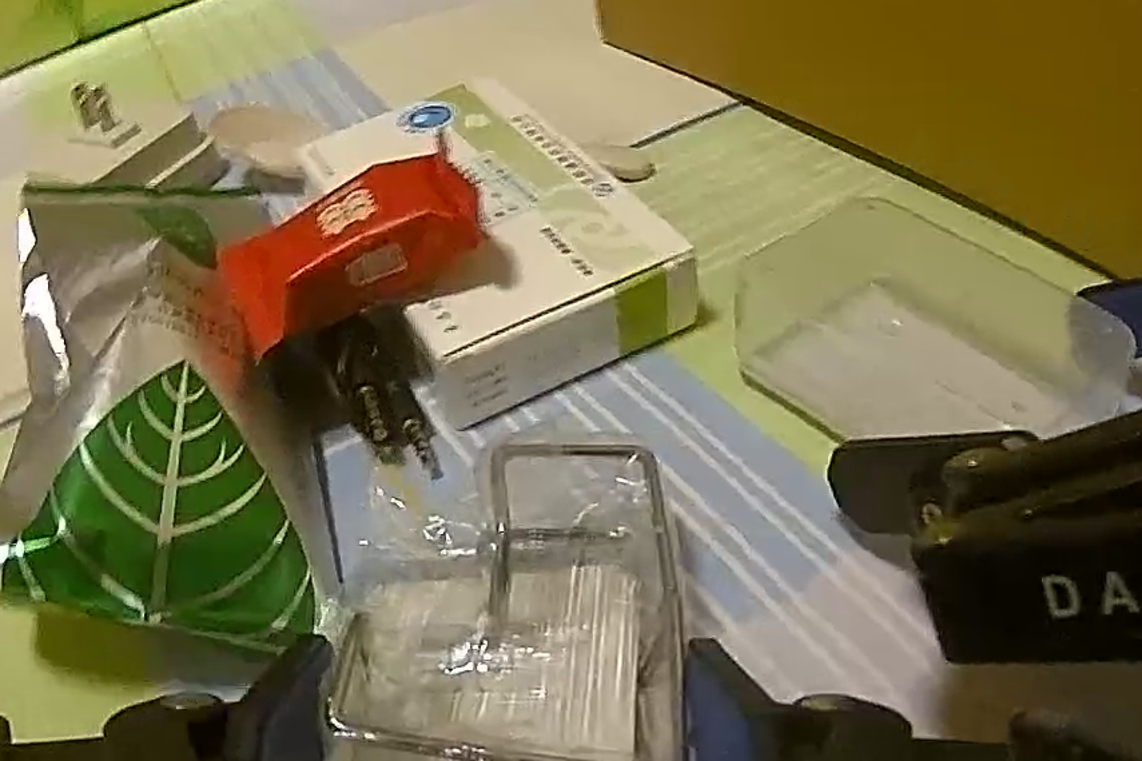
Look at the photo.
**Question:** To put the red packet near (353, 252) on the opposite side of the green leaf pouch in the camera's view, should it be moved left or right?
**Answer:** Left

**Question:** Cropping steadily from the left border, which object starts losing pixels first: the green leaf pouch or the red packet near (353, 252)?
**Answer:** The green leaf pouch

